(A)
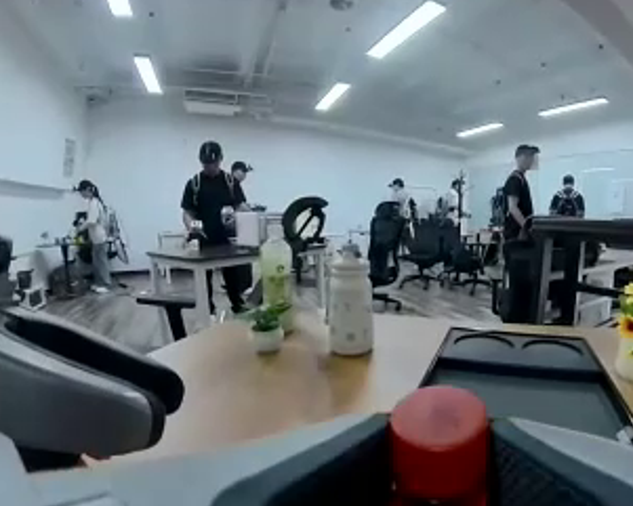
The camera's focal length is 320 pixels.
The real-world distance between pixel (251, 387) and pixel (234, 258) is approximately 1.78 metres.
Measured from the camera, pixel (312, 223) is 1.13 metres away.
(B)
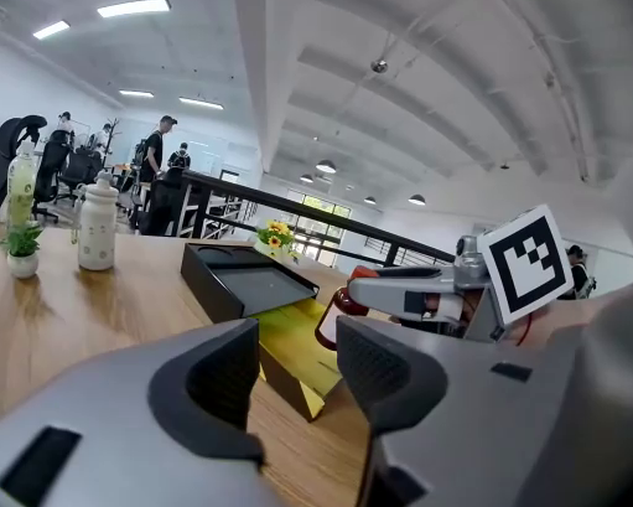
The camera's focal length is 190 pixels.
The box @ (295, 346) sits 0.30 metres from the camera.
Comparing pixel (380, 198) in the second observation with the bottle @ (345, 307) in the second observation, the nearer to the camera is the bottle @ (345, 307) in the second observation.
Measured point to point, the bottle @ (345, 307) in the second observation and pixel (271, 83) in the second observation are 2.50 metres apart.
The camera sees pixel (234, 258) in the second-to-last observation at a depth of 2.19 metres.
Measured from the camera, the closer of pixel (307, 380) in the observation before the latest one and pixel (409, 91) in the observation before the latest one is pixel (307, 380) in the observation before the latest one.
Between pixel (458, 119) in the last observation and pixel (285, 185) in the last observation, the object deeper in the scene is pixel (285, 185) in the last observation.
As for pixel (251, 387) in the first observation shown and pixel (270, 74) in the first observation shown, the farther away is pixel (270, 74) in the first observation shown.
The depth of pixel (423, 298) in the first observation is 3.40 metres.
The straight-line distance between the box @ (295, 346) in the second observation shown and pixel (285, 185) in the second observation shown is 6.11 metres.
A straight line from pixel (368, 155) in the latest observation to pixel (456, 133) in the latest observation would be 2.40 metres long.
